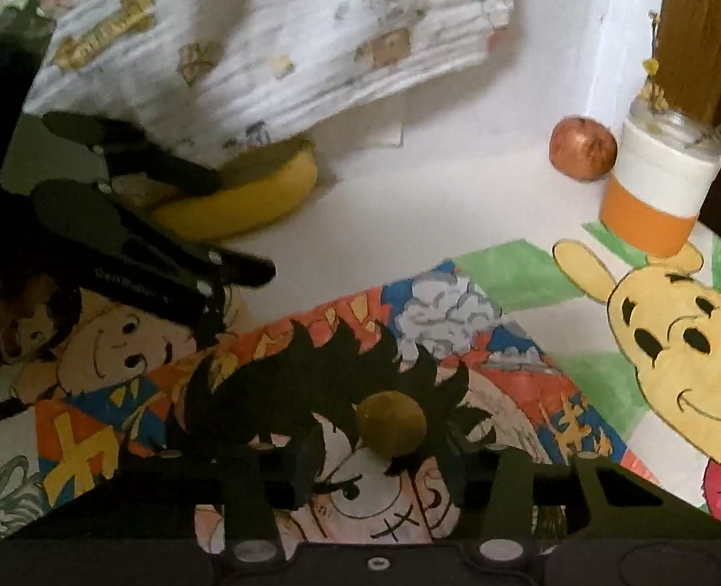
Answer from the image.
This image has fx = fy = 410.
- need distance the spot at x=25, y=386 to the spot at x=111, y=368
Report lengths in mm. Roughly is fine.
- 68 mm
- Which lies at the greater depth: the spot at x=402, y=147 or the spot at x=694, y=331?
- the spot at x=402, y=147
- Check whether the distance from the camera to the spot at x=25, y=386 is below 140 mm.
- no
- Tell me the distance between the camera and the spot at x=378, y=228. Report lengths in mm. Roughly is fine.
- 289 mm
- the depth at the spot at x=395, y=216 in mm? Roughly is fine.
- 299 mm
